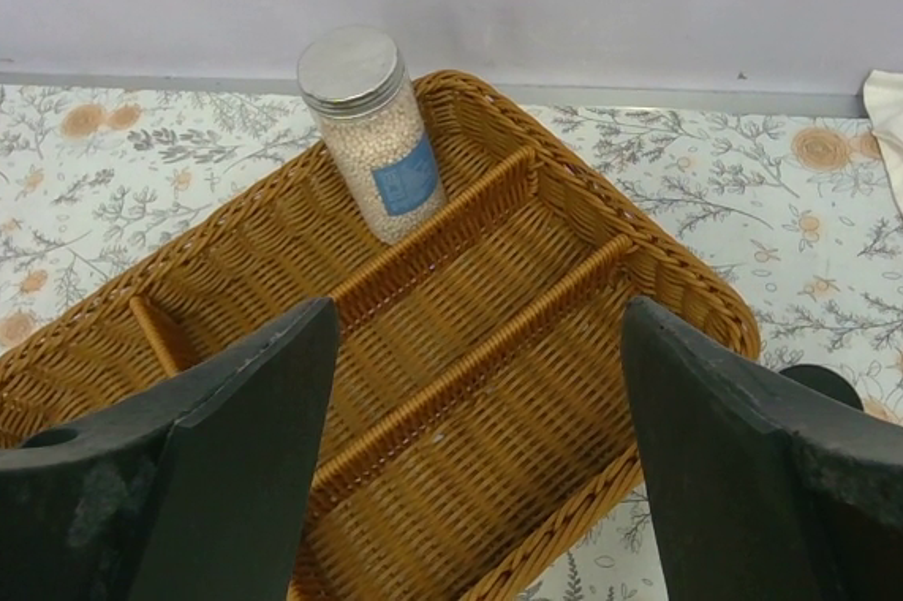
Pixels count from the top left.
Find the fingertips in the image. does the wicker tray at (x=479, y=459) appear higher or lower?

In the image, the wicker tray at (x=479, y=459) appears lower than the fingertips.

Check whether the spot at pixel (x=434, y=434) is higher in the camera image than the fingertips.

No.

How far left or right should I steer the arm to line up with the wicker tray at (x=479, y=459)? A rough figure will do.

Relative to the jaws, the side-to-side position of the wicker tray is 1 mm right.

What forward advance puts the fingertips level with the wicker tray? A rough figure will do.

The fingertips would draw even with the wicker tray after a forward move of 71 mm.

